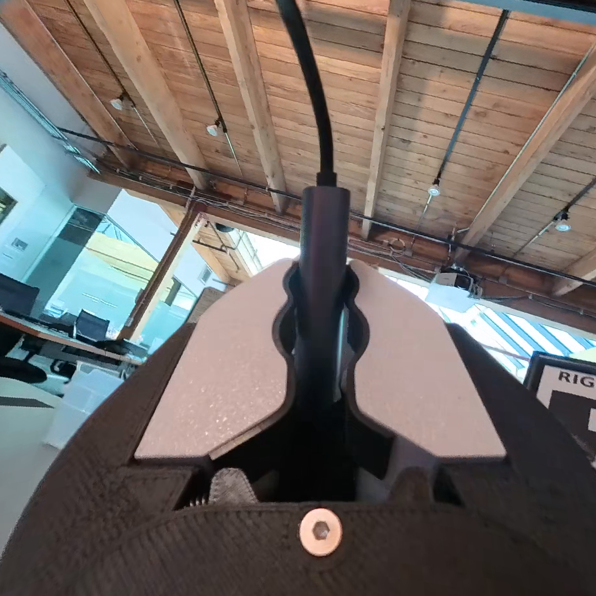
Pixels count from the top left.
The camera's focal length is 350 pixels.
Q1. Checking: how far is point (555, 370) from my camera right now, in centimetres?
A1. Roughly 59.7 centimetres

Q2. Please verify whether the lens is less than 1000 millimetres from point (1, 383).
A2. Yes

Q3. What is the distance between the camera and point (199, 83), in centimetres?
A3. Roughly 368.6 centimetres

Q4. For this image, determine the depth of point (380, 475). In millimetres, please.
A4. Roughly 73 millimetres

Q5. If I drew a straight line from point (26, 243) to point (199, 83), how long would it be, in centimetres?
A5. Roughly 340.1 centimetres

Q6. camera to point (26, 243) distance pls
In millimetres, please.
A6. Roughly 5165 millimetres

